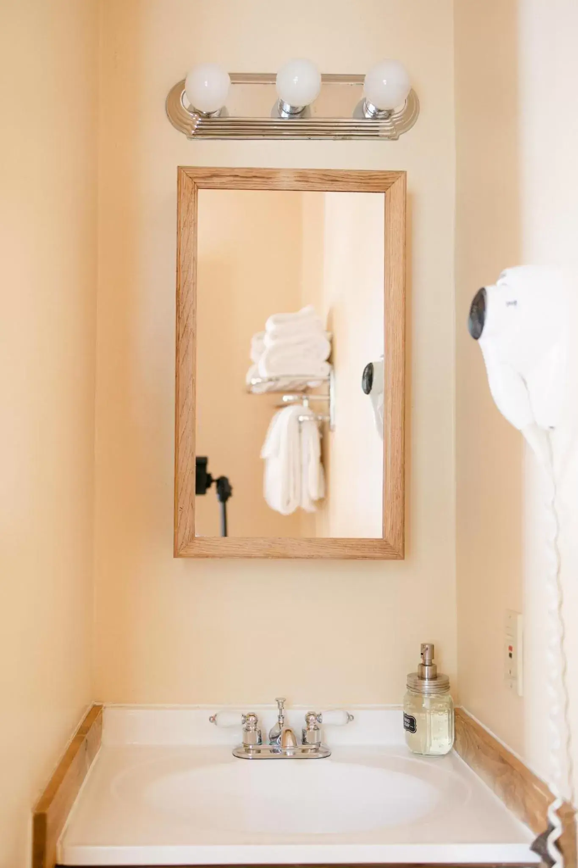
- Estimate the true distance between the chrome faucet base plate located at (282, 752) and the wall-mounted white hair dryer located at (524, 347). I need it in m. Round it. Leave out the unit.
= 0.8
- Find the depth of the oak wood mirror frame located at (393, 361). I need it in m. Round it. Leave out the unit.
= 2.1
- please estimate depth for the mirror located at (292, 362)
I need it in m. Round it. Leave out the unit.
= 2.1
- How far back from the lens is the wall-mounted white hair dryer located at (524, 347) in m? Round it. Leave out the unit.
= 1.6
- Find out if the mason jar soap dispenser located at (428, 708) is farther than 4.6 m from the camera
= no
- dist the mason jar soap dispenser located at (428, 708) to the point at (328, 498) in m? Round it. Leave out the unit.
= 0.4
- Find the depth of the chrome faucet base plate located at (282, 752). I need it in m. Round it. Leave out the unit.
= 2.0
